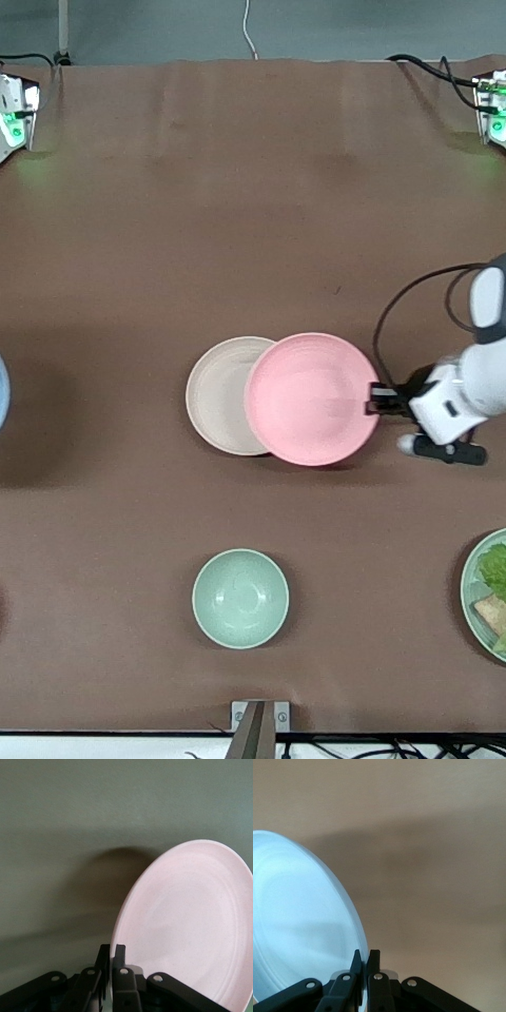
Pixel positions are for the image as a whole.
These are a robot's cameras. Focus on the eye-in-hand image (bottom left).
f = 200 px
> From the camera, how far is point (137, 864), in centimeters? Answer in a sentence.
Measured from the camera, point (137, 864) is 22.5 centimeters away.
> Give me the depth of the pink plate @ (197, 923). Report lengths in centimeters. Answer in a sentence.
Looking through the camera, the pink plate @ (197, 923) is about 22.1 centimeters away.
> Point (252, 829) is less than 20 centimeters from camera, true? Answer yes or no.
no
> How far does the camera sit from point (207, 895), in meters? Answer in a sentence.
Along the camera's viewing axis, point (207, 895) is 0.216 meters out.
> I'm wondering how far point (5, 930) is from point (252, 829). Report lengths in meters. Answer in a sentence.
Measured in 3D, the distance from point (252, 829) to point (5, 930) is 0.347 meters.
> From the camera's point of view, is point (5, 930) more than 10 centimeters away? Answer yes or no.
yes
